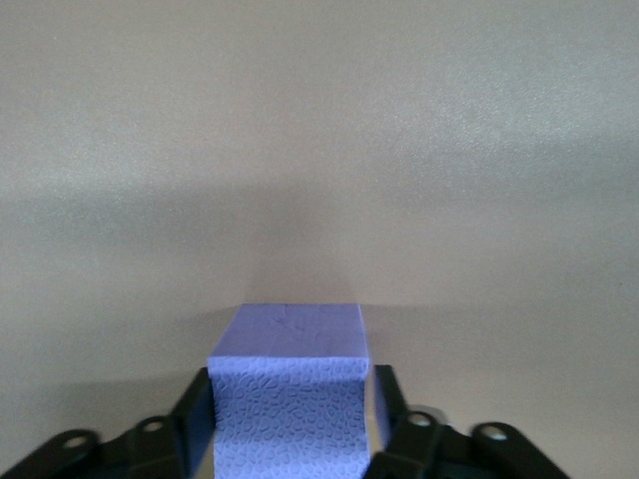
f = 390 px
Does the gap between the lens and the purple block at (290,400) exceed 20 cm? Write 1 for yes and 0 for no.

0

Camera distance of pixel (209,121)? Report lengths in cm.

Depth: 18 cm.

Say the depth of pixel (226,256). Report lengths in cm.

That's 19 cm.

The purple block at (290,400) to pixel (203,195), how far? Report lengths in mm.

It's about 103 mm.

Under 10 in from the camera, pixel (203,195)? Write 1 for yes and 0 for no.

1

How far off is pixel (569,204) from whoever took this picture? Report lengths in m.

About 0.18 m.

